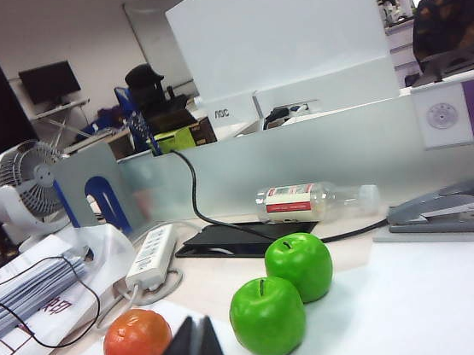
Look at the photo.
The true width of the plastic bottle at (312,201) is 6 cm.
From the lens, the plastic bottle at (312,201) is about 62 cm away.
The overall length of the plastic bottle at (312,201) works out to 20 cm.
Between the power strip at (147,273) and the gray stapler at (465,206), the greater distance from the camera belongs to the power strip.
